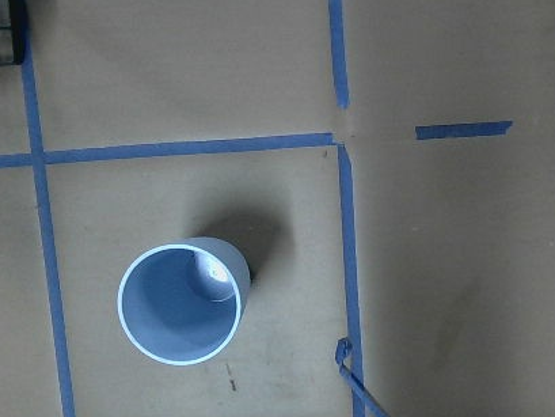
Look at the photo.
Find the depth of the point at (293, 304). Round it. ~0.50m
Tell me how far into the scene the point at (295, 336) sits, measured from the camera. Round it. ~0.51m
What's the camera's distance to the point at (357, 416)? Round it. ~0.51m
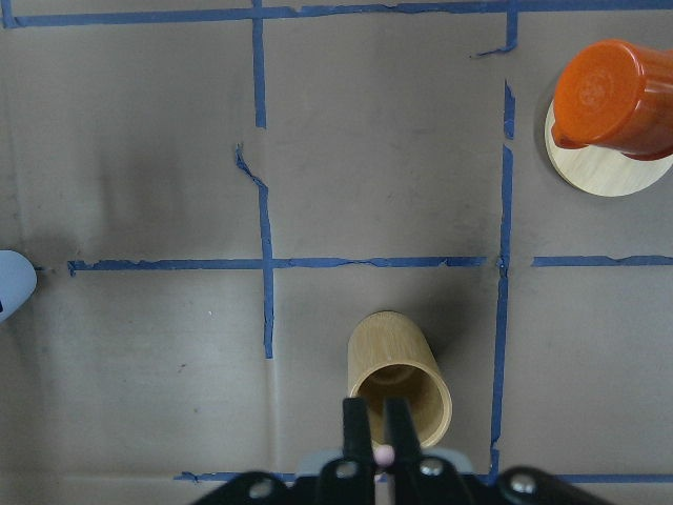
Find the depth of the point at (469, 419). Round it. ~0.51m
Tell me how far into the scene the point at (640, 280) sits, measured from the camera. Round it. ~0.48m
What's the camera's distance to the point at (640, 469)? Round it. ~0.52m
